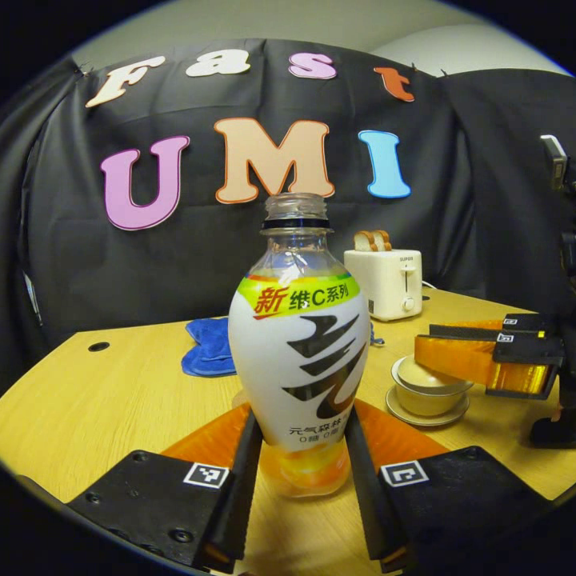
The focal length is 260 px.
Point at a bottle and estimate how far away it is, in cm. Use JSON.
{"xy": [298, 310], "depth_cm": 8.0}
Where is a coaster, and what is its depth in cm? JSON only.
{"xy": [422, 421], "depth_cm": 19.8}
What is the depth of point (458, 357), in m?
0.175
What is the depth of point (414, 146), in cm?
75.1
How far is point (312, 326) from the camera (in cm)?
8.0
